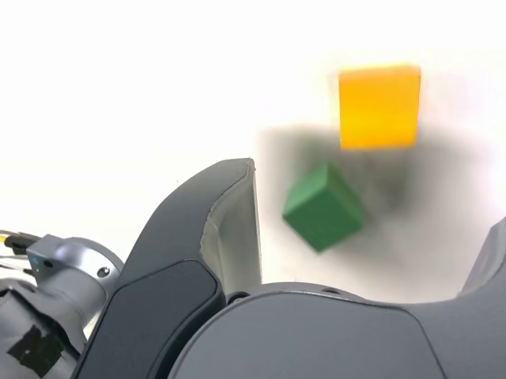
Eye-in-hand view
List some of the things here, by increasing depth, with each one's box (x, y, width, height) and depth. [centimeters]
orange cube: [339, 66, 82, 84]; 16.5 cm
green cube: [283, 163, 81, 89]; 20.2 cm

